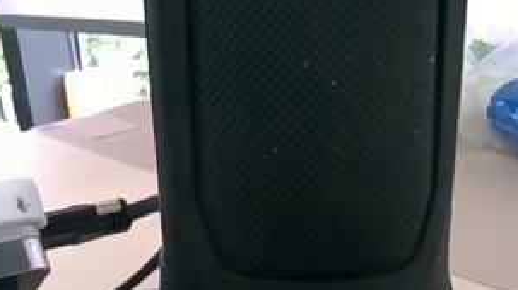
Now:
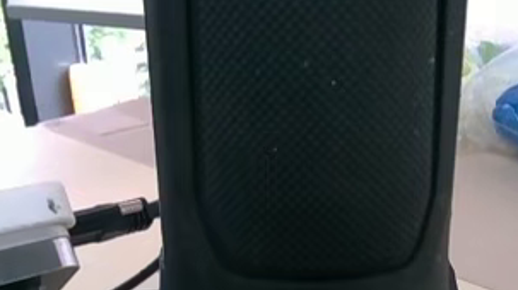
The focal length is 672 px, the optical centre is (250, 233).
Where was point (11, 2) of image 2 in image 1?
[3, 10]
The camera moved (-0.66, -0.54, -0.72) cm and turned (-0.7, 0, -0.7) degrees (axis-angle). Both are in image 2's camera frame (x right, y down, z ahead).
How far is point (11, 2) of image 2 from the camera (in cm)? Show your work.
Same point in image 1: (3, 10)
Lens distortion: small
Corrected for the turn = (3, 10) rotated by (0.7, 0, 0.7) degrees = (5, -2)
Shift in x = 5 - 11 = -6 px, too small to triangulate
Depth ≈ 133.9 cm
